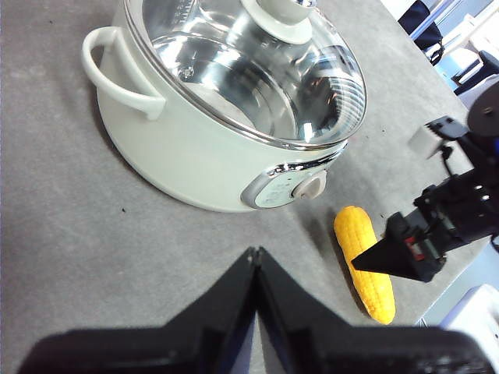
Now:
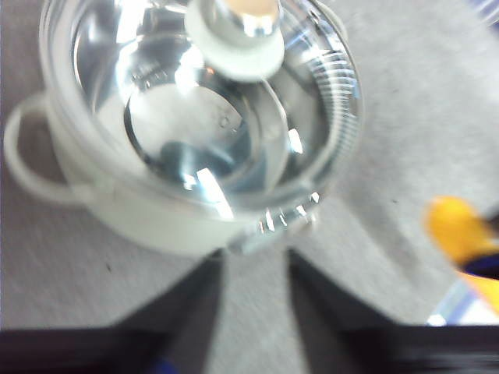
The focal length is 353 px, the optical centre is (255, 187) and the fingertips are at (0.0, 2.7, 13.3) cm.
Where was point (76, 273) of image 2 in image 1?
[93, 208]
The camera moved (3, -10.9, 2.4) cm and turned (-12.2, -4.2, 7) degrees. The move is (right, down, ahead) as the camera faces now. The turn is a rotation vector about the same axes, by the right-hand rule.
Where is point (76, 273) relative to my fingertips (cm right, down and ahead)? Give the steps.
Same point in image 1: (93, 208)
Lens distortion: small
With the camera's turn undone = (93, 208) rotated by (12.2, 4.2, -7) degrees = (122, 151)
Shift in y = 151 - 273 = -122 px
Pixels from centre = 151 - 187 = -36 px
Depth = (focal length · move down - pixels from centre · move ahead) / shift = (353 · (-10.9) - (-36) · 2.4) / (-122) = (-3847.7 - (-86.4)) / (-122) = -3761.3 / (-122) = 30.8 cm
Right of the camera ≈ -15.4 cm
Down from the camera ≈ 7.5 cm
Offset = (right, down, depth) - fingertips = (-15.4, 7.5, 30.8) - (0.0, 2.7, 13.3) = (-15.4, 4.8, 17.5) cm
If I closed now, would that point be between the fingertips? no
